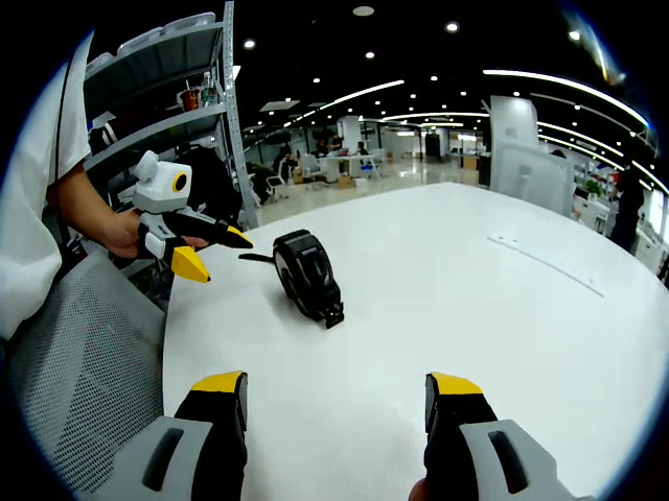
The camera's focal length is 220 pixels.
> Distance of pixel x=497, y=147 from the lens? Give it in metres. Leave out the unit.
3.056
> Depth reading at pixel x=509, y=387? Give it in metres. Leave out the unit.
0.124
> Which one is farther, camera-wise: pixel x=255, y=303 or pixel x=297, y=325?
pixel x=255, y=303
